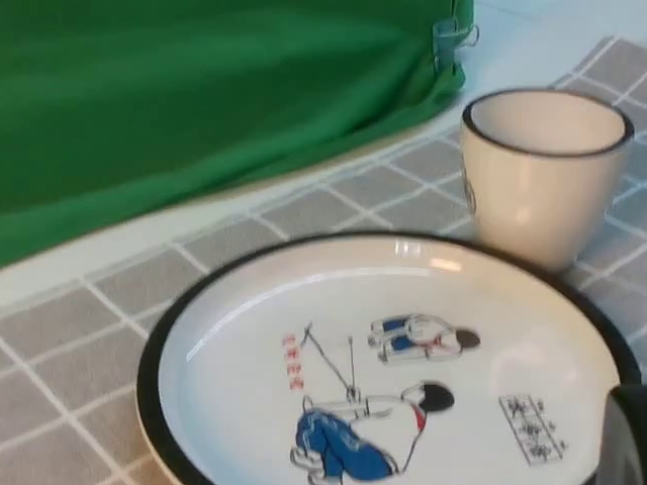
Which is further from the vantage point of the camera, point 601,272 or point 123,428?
point 601,272

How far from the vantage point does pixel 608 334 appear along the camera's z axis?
0.373 metres

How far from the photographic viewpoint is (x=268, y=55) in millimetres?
512

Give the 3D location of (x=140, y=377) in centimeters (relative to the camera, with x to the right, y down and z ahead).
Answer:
(-6.9, 5.1, 35.0)

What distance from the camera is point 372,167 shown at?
1.790 feet

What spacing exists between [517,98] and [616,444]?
360mm

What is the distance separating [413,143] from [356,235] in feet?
0.518

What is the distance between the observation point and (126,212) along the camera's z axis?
1.593 feet

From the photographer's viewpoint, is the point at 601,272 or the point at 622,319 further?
the point at 601,272

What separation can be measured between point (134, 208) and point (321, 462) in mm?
206

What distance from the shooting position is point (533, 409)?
1.172ft

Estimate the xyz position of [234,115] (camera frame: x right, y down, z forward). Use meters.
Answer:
(-0.050, -0.071, 0.512)

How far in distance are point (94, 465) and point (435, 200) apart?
24.9cm

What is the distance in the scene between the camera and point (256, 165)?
1.732 ft

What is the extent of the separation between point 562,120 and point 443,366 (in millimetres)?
146

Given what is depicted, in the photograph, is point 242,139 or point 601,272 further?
point 242,139

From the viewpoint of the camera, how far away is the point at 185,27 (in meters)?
0.470

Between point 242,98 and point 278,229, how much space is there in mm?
81

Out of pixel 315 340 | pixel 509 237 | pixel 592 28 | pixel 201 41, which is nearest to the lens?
pixel 315 340

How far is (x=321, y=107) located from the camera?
55.2 centimetres

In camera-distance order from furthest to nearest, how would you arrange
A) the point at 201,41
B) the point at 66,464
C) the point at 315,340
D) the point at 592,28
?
1. the point at 592,28
2. the point at 201,41
3. the point at 315,340
4. the point at 66,464

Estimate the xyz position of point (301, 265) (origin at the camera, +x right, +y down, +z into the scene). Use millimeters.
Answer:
(-10, 10, 422)

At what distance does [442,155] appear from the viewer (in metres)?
0.560
